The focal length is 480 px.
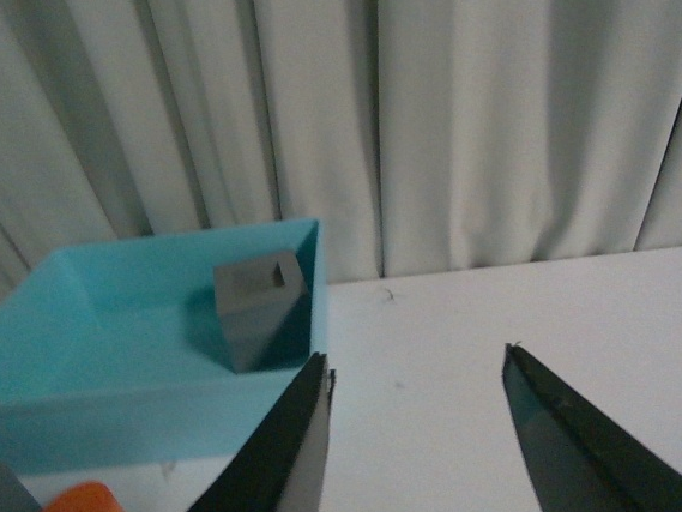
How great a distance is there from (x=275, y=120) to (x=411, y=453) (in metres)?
0.338

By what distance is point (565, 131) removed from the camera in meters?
0.501

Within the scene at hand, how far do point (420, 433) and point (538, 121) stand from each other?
33.8cm

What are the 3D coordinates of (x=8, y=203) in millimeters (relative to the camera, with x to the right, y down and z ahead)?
(-368, -59, 537)

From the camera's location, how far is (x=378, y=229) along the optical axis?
1.894 ft

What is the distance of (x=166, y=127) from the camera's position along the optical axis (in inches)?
19.52

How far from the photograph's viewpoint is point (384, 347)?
51.5 cm

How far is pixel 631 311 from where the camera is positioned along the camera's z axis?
1.690ft

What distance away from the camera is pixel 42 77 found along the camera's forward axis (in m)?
0.475

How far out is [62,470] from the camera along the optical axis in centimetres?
43.2

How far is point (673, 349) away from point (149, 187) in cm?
57.0

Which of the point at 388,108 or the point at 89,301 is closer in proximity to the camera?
the point at 388,108

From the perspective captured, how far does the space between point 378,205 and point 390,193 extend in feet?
0.093

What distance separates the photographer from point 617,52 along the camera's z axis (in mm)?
440

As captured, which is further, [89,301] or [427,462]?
[89,301]

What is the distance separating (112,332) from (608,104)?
0.614 metres

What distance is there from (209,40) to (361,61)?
14.1 centimetres

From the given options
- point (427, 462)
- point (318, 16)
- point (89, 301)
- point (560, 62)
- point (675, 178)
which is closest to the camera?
point (427, 462)

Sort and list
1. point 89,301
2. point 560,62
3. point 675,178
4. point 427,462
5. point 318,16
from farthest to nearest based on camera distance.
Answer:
point 89,301 > point 675,178 > point 560,62 > point 318,16 > point 427,462

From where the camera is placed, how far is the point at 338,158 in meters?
0.514

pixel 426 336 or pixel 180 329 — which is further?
pixel 180 329

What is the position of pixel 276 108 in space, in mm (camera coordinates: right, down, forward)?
(-63, -145, 470)

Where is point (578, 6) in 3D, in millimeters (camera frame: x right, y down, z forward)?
(218, -230, 427)
